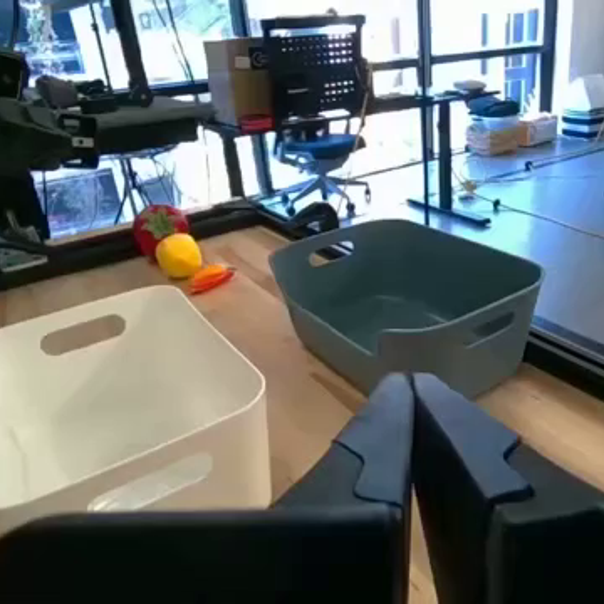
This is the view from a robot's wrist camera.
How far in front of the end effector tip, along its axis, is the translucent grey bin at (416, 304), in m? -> Around 0.372 m to go.
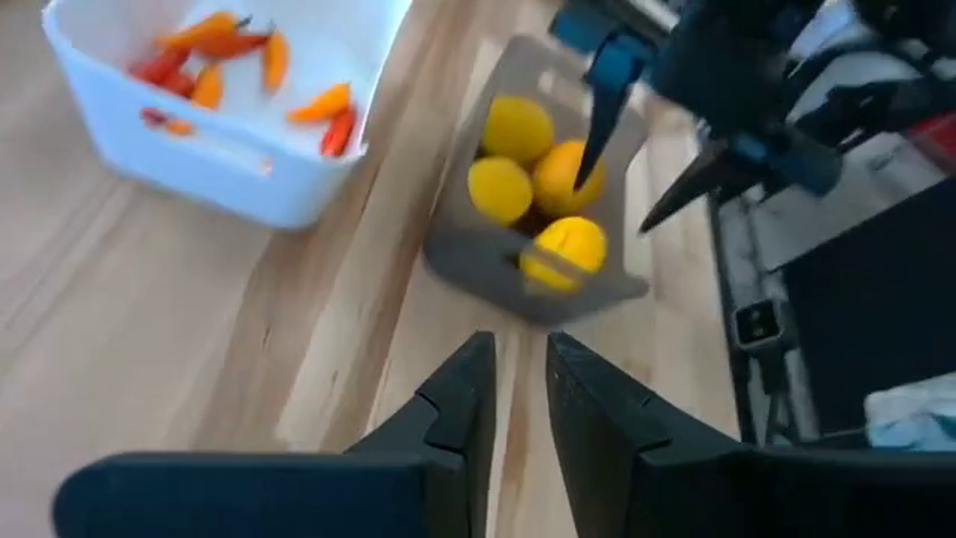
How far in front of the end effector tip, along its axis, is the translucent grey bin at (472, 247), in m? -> Around 0.193 m to go.
